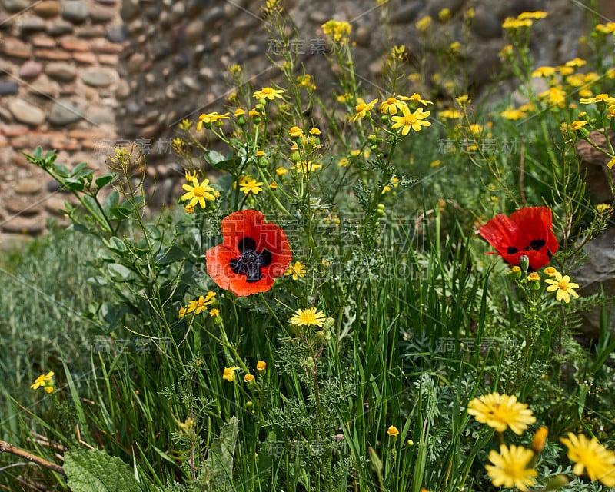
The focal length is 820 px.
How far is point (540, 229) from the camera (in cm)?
140.5
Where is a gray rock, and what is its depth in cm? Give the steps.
Location: (25, 112)
Opposite edges: (7, 103), (44, 121)
Span in pixels = sqrt((44 - 7)^2 + (121 - 103)^2) = 41 px
Physical span: about 19.5 cm
Distance from the camera = focal length * physical span / span in pixels = 820 * 19.5 / 41 = 390.0 cm
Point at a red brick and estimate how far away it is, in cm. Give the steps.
Location: (87, 134)
Opposite edges: (68, 134), (108, 134)
Span in pixels = 108 - 68 = 40 px
Physical span: about 19.5 cm
Distance from the camera = focal length * physical span / span in pixels = 820 * 19.5 / 40 = 399.8 cm
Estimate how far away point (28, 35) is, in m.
3.890
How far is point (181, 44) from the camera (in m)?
3.848
